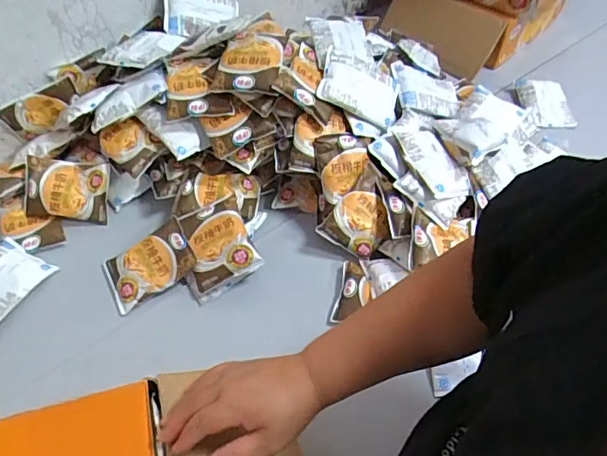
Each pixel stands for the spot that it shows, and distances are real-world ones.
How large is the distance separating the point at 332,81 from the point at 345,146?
0.094m

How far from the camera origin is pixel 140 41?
78.2 centimetres

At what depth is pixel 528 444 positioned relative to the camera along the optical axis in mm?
400

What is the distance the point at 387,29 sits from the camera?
1018 mm

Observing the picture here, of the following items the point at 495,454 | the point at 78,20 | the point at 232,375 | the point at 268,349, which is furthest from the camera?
the point at 78,20

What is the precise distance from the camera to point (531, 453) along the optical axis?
0.396m

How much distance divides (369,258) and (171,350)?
30.8 cm

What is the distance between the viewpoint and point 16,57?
757 mm

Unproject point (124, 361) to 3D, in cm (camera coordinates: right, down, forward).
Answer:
(-23.4, 17.5, 64.8)

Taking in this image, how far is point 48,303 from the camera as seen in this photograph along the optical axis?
27.41 inches

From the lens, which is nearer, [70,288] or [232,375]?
[232,375]

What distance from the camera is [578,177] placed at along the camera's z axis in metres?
0.429

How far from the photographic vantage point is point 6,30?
2.371ft

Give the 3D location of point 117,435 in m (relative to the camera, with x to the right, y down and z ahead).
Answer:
(-0.182, 0.204, 0.485)

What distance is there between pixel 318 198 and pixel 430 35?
53.7cm

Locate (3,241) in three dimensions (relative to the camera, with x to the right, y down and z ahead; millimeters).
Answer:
(-451, 20, 744)

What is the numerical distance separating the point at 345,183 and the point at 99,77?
45.6 centimetres

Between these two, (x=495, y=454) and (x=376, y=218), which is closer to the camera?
(x=495, y=454)

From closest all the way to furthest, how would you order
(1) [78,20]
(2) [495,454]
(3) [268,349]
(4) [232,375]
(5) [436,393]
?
(2) [495,454] < (4) [232,375] < (5) [436,393] < (3) [268,349] < (1) [78,20]

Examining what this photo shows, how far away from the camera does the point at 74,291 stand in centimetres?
71.4

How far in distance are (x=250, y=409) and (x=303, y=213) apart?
39.9cm

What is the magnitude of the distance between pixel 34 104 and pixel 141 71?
185 millimetres

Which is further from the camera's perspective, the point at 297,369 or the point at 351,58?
the point at 351,58
